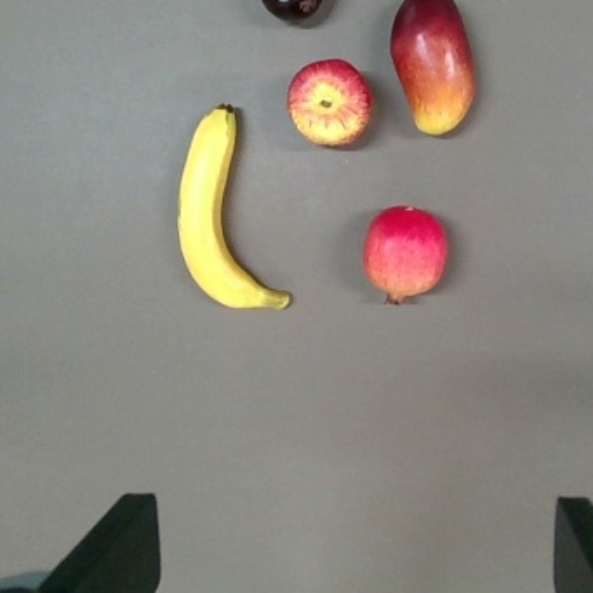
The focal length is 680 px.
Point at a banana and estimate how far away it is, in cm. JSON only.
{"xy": [221, 277], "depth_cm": 61.3}
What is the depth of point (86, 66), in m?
0.625
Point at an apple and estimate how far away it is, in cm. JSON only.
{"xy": [329, 91], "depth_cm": 55.9}
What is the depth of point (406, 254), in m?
0.570
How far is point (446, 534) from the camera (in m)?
0.677
